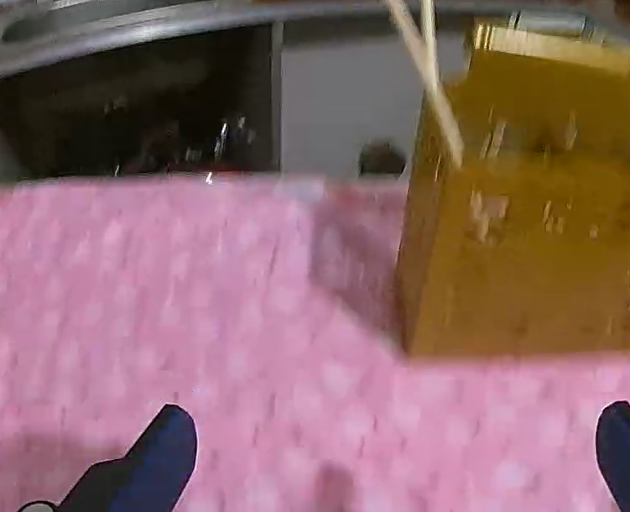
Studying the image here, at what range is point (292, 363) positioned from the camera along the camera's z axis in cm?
27.9

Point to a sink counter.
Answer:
(91, 17)

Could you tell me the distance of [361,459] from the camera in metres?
0.23

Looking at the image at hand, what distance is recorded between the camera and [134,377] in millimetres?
268

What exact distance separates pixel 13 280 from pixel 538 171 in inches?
13.21

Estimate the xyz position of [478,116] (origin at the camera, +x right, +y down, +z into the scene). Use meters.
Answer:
(0.086, -0.076, 0.263)

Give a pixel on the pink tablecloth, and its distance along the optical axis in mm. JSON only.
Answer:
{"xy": [101, 305], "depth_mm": 308}

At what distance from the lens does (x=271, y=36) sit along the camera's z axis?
2.991 feet

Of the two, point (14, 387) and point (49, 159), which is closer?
point (14, 387)

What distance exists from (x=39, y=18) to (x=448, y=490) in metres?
1.14

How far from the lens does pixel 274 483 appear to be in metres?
0.22

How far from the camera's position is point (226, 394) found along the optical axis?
26.2 centimetres

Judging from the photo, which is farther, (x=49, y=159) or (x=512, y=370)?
(x=49, y=159)

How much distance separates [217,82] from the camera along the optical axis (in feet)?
3.30

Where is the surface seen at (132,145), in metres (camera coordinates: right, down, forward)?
(-0.471, -0.279, 1.253)

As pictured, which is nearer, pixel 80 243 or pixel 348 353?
pixel 348 353

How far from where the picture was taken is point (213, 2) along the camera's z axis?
0.86 metres

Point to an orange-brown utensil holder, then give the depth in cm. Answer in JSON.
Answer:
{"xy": [549, 230], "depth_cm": 21.9}

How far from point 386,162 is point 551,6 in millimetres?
600

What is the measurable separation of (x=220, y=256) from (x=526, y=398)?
212 mm
